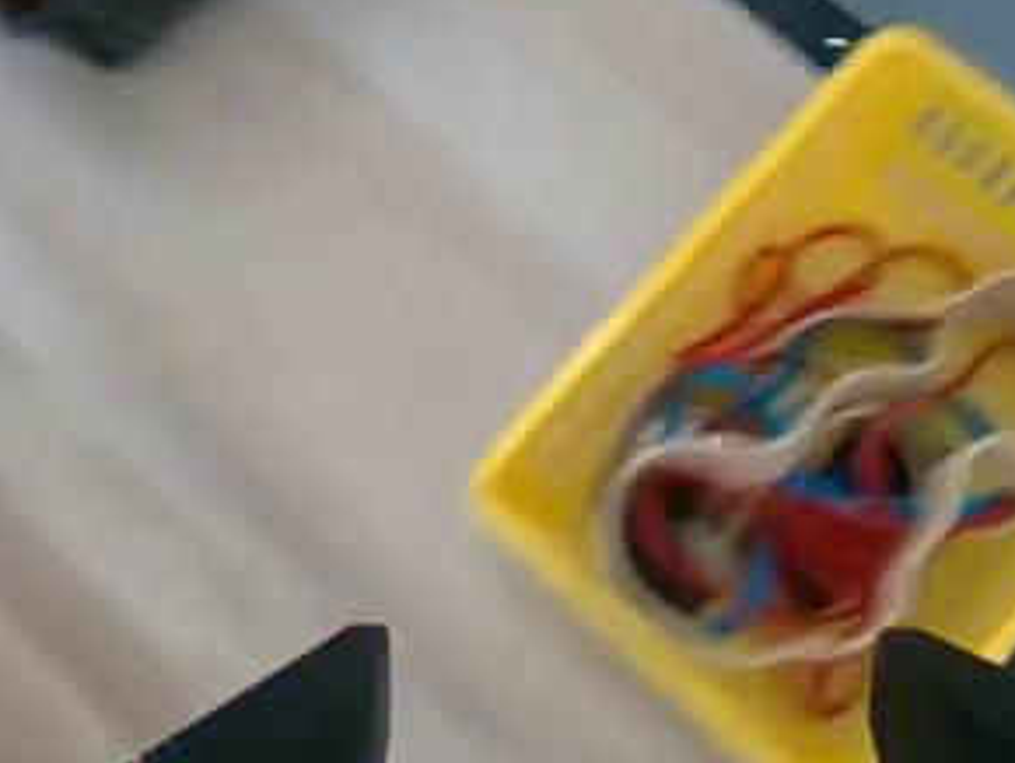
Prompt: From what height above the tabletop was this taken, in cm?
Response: About 30.8 centimetres.

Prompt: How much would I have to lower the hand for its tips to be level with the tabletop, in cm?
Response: About 19.6 centimetres.

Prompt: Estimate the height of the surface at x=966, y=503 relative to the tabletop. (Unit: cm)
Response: About 4.2 centimetres.

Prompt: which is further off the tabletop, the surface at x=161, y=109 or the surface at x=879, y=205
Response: The surface at x=879, y=205.

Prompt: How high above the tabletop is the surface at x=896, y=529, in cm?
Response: About 4.7 centimetres.

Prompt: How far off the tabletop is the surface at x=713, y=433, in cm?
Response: About 4.7 centimetres.

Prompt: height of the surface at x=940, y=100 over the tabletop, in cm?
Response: About 5.1 centimetres.

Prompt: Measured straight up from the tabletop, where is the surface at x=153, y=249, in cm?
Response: About 0.0 centimetres.

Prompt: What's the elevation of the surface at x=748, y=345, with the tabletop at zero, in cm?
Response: About 4.3 centimetres.

